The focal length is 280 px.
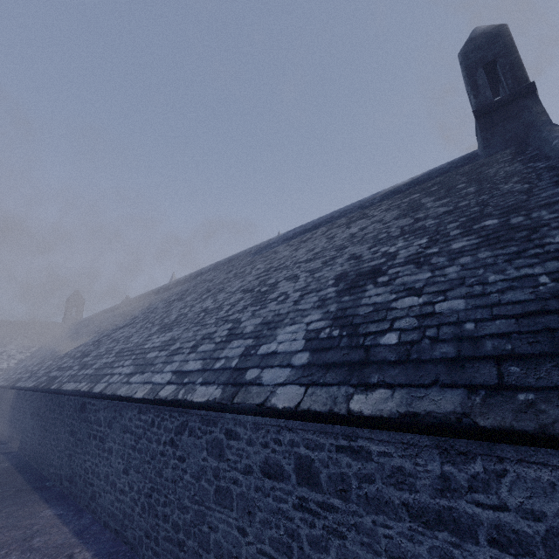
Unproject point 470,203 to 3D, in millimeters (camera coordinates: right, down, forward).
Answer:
(3798, -1504, 5562)

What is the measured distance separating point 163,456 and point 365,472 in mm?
4158

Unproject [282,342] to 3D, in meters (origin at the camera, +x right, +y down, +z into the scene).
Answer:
(0.05, 1.09, 4.82)

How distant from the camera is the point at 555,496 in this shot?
2.02 meters

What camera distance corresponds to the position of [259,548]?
11.7 feet

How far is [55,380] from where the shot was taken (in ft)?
37.9

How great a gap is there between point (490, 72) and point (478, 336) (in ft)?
31.3

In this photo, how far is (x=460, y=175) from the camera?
7.17 meters

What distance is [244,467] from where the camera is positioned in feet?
13.0

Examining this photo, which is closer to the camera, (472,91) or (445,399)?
(445,399)

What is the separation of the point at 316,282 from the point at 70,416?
9367mm

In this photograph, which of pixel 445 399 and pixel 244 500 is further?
pixel 244 500

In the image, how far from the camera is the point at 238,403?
3.99 m

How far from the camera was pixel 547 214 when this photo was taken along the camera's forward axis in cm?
402

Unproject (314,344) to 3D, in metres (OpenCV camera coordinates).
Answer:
(0.54, 1.00, 4.29)

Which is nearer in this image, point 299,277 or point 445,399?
point 445,399

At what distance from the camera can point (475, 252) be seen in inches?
163

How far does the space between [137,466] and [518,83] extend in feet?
43.0

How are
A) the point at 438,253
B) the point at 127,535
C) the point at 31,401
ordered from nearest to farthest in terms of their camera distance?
1. the point at 438,253
2. the point at 127,535
3. the point at 31,401

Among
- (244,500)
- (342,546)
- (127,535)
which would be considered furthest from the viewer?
(127,535)

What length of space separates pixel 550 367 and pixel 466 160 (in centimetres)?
774

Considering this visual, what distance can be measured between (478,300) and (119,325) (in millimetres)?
16947

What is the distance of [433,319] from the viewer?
3.45 meters
